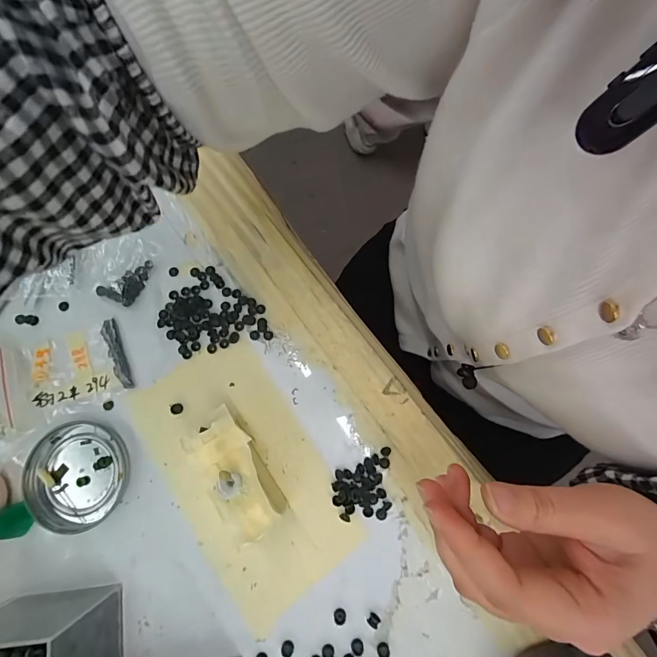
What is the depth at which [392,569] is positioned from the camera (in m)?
0.275

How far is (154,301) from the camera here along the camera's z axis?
0.317 m

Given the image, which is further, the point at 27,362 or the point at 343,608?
the point at 27,362

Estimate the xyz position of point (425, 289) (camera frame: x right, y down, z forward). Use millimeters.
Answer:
(90, -37, 348)

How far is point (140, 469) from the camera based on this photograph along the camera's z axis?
293 millimetres

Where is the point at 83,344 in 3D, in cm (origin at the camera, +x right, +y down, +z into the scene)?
(-20.7, 1.3, 31.3)

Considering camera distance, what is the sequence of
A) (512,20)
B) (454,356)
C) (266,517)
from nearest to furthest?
(512,20) < (266,517) < (454,356)

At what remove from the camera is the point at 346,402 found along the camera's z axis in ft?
0.980

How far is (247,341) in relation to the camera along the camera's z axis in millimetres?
309

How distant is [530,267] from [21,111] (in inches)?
9.22

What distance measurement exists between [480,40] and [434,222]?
0.367 feet

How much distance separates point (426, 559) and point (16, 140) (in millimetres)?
331

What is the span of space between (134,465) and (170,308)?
12.8 cm

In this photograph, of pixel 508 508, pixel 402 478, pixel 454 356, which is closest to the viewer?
pixel 508 508

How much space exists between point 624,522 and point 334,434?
179 mm

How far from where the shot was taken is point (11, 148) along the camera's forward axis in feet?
0.430

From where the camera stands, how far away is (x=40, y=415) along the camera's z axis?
293mm

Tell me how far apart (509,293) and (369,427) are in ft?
0.467

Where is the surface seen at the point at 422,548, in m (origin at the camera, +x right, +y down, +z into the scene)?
(0.069, 0.161, 0.277)

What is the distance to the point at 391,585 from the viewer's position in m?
0.273

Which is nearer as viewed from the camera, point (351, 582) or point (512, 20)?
point (512, 20)

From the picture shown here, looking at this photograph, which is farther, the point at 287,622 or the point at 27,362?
the point at 27,362

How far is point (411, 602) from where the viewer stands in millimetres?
269
